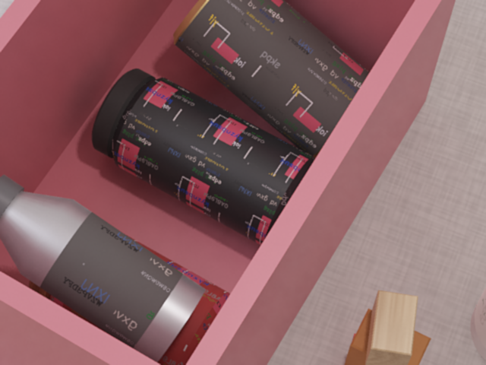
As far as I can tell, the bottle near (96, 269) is 68.7 cm from the camera.
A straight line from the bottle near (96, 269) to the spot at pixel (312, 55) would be 20.7 cm long.
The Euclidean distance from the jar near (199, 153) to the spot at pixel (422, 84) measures 14.9 cm.
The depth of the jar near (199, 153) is 78.6 cm.
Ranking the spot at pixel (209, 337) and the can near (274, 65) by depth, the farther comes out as the can near (274, 65).
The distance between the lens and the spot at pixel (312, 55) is 79.9 cm.
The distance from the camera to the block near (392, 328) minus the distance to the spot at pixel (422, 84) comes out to -12.1 cm.
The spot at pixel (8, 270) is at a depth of 81.8 cm.
